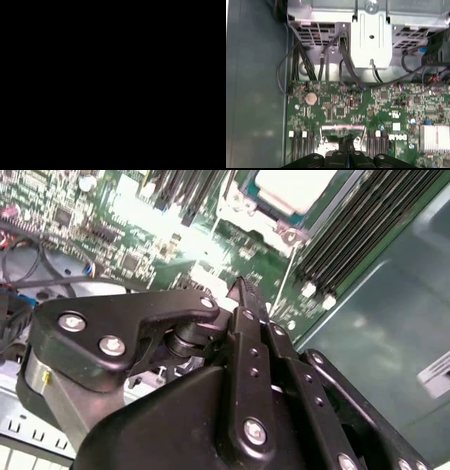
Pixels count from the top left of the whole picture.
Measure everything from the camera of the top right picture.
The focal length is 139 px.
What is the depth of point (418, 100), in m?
0.241
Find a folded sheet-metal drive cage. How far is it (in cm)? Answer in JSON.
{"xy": [371, 35], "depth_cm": 16.0}
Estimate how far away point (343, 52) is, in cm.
16.9
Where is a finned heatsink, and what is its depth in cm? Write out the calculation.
Pixel: (432, 136)
Endpoints: (434, 125), (434, 151)
Size in the image = 151 − 125 = 26 px
Actual size ≈ 4.4 cm
Distance = focal length × actual size / size in the image = 139 × 4.4 / 26 = 23.5 cm
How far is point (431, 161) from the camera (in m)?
0.236
